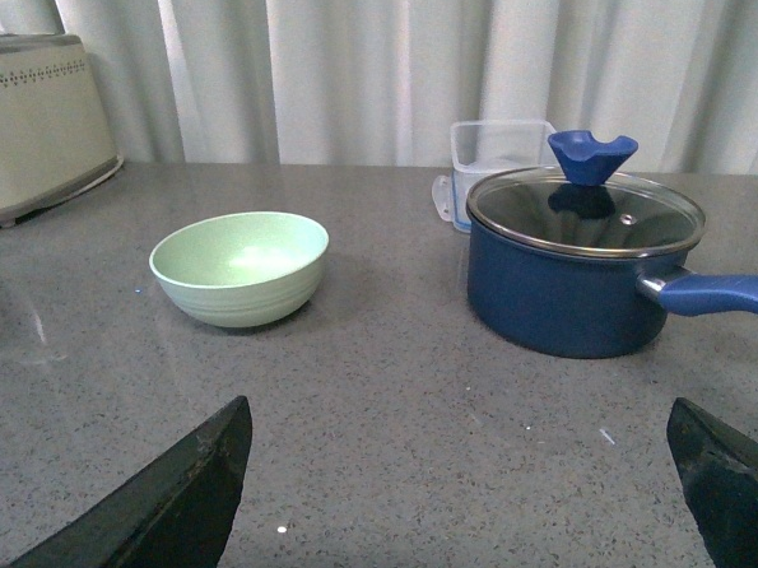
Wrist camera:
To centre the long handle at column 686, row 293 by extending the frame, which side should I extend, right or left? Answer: Right
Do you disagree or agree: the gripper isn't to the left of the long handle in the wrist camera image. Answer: Disagree
